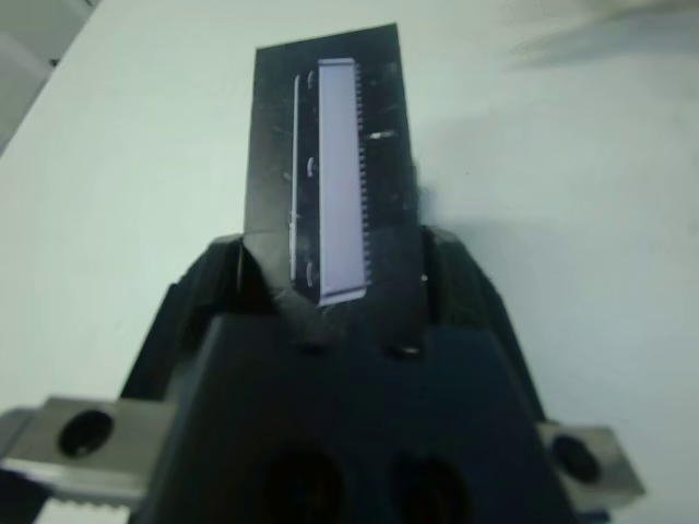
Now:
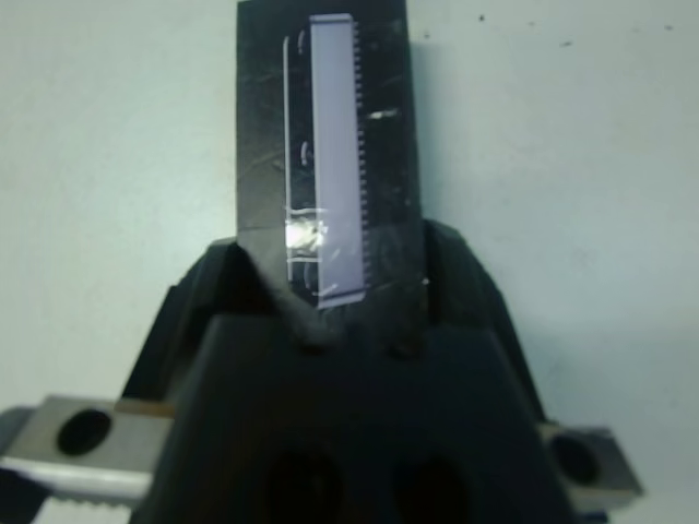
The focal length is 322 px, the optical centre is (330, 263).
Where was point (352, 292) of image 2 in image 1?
moved
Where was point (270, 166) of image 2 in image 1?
moved
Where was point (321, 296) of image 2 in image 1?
moved
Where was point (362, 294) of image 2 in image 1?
moved
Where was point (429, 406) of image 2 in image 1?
on the gripper
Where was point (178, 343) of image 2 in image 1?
on the gripper
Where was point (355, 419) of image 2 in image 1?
on the gripper
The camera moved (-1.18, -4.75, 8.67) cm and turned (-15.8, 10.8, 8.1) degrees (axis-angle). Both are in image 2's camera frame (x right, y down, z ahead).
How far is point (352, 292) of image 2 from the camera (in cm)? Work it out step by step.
Match in image 1: it moved, so can't triangulate
Estimated depth ≈ 8.8 cm
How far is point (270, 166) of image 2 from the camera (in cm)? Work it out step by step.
Match in image 1: it moved, so can't triangulate
Estimated depth ≈ 9.6 cm
